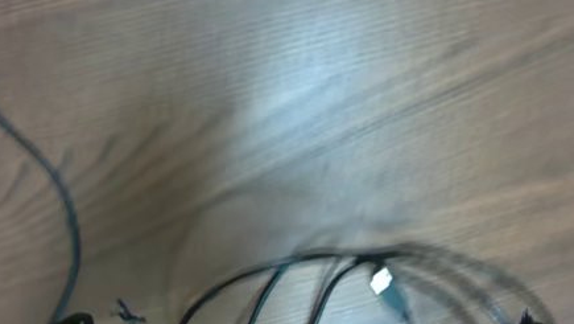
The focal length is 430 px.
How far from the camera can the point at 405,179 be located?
0.327m

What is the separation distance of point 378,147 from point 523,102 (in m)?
0.123

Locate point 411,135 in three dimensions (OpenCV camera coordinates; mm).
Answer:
(95, -20, 325)

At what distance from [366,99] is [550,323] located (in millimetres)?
251

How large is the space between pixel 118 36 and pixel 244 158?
0.119m

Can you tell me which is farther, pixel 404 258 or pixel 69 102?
pixel 404 258

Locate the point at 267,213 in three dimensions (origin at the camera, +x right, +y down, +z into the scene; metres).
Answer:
(-0.014, 0.039, 0.321)

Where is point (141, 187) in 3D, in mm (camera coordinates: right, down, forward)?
(-103, 18, 313)

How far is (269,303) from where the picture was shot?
1.070 ft

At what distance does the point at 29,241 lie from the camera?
1.016ft

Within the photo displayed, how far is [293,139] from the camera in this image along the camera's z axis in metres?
0.318

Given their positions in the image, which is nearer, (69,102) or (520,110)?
(69,102)

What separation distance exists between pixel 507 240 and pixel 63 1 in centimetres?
37.3

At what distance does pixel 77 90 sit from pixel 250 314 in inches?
7.98

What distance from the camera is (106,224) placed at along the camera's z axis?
1.026ft

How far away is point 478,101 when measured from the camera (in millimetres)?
327

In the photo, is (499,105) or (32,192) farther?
(499,105)

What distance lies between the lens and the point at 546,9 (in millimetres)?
325

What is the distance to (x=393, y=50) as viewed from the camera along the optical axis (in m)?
0.319

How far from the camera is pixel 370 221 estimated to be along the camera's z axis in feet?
1.075

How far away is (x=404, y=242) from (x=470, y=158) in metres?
0.084
